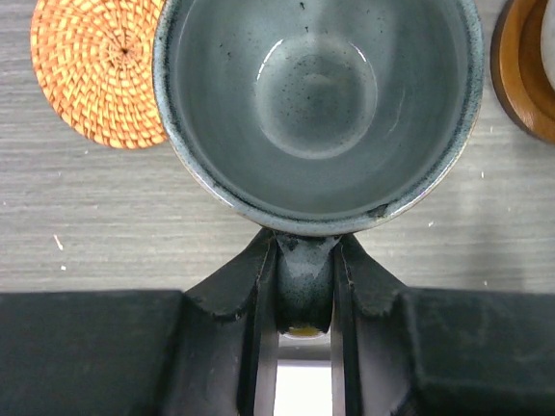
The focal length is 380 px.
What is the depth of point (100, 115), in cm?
21.8
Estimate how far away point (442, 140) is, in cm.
9.1
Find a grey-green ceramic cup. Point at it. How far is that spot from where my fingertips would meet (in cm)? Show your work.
Where the fingertips would meet: at (303, 229), depth ≈ 14.9 cm
Grey-green ceramic cup: at (318, 76), depth ≈ 11.7 cm
Ahead = object depth − fingertip depth = 11.7 − 14.9 = -3.2 cm
Right of the fingertips ≈ 0.5 cm
Down from the fingertips ≈ -5.1 cm
Total distance = √(ahead² + right² + down²) = √((-3.2)² + 0.5² + (-5.1)²) = 6.0 cm
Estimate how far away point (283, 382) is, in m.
0.067
